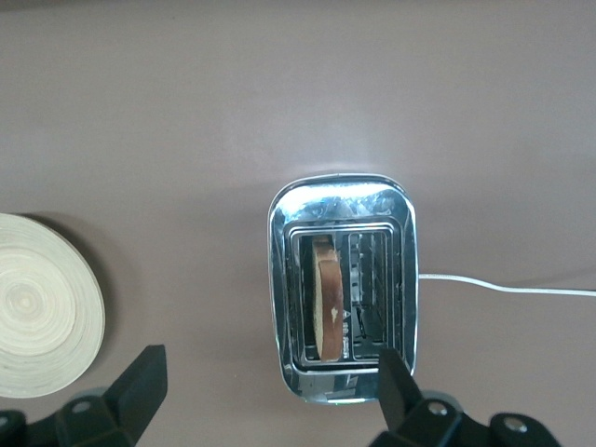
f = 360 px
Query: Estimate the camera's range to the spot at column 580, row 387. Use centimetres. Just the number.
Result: 56.5
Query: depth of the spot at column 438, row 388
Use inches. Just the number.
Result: 22.8
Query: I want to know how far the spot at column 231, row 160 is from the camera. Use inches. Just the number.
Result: 21.3
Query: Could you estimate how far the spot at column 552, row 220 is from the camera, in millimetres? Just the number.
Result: 529
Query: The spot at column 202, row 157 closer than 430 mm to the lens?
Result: No
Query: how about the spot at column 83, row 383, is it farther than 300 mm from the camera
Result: Yes
